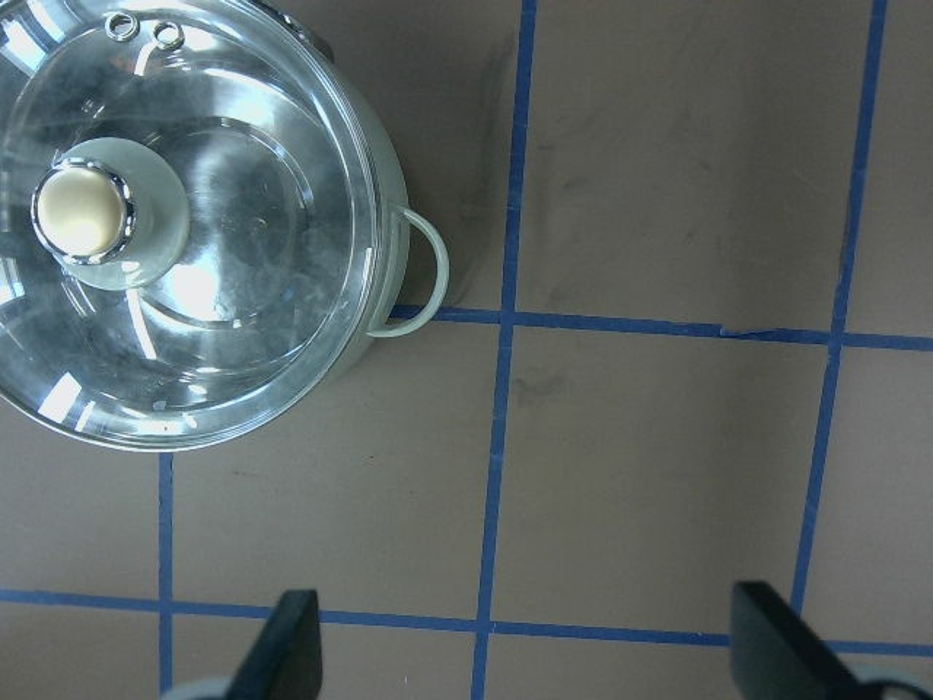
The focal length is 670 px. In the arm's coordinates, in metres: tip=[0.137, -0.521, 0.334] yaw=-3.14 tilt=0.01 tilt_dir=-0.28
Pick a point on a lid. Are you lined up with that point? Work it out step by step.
Lid: pixel (190, 283)
Going straight down, the gripper lands at: (493, 389)
Offset right in the picture ≈ -0.173 m
Offset up in the picture ≈ 0.078 m
Picture right, in the arm's axes = (cos(yaw), sin(yaw)) = (cos(-3.14), sin(-3.14)) = (-1.000, -0.002)
Picture up, in the arm's axes = (-sin(yaw), cos(yaw)) = (0.002, -1.000)
Move = offset right · picture right + offset up · picture up = -0.173 · (-1.000, -0.002) + 0.078 · (0.002, -1.000) = (0.173, -0.078) m
Target = tip + move = (0.137, -0.521) + (0.173, -0.078) = (0.310, -0.599) m
Distance to move = √(0.173² + (-0.078)²) = 0.190 m
Lined up (within 0.02 m)? 0.190 ≥ 0.02, so no
